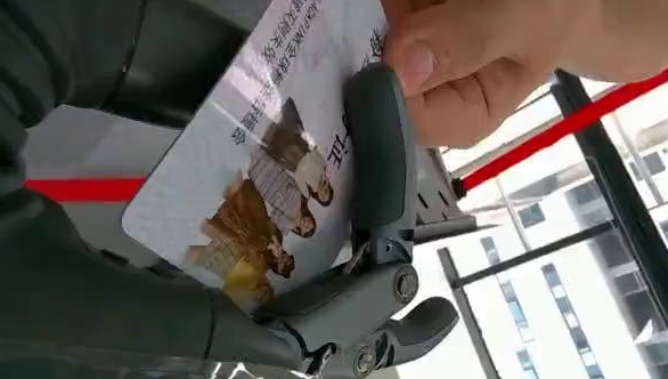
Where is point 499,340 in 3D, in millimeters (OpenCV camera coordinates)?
(1303, 1186, 3785)

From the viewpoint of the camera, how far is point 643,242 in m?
2.912

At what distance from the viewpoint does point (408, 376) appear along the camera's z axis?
307.0 centimetres

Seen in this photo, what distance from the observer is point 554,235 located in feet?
11.669

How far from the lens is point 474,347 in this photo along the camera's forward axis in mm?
3801

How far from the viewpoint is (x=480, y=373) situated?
3.704 m

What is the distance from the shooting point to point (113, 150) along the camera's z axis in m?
2.484

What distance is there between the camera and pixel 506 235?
382.0 centimetres

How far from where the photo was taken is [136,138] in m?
2.450

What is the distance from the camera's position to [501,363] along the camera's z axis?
12.376ft
